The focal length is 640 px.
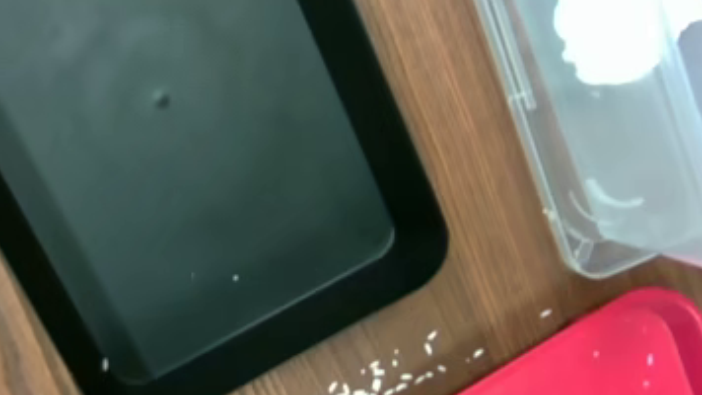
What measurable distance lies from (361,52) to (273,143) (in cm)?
6.5

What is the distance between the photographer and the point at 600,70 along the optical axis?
33.9cm

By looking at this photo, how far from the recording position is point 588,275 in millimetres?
393

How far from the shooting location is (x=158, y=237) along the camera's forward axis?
0.31m

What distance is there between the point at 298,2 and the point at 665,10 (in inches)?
6.24

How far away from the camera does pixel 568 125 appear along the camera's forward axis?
37.5 centimetres

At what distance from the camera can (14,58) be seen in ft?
0.92

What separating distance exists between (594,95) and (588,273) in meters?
0.10

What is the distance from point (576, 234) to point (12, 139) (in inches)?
12.19

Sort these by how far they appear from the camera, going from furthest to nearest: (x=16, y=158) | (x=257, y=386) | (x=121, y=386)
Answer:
1. (x=257, y=386)
2. (x=121, y=386)
3. (x=16, y=158)

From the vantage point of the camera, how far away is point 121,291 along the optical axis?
0.994ft

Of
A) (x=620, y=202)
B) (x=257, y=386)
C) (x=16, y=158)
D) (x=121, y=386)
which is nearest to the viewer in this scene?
(x=16, y=158)

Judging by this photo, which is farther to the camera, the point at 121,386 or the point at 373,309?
the point at 373,309

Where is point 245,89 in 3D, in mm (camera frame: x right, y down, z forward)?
(-53, -53, 318)

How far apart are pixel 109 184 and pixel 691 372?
0.37m

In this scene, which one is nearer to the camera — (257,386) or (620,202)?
(257,386)

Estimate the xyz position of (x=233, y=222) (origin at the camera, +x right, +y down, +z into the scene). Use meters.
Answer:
(-0.060, 0.013, 0.321)

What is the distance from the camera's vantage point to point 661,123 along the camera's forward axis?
303 mm

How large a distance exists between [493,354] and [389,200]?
0.11m

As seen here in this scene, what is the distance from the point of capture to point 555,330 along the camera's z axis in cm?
39.6

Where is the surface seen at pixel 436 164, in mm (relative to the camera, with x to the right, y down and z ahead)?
(45, -17, 361)

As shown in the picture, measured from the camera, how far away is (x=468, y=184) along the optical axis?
0.37 meters

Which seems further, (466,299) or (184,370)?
(466,299)
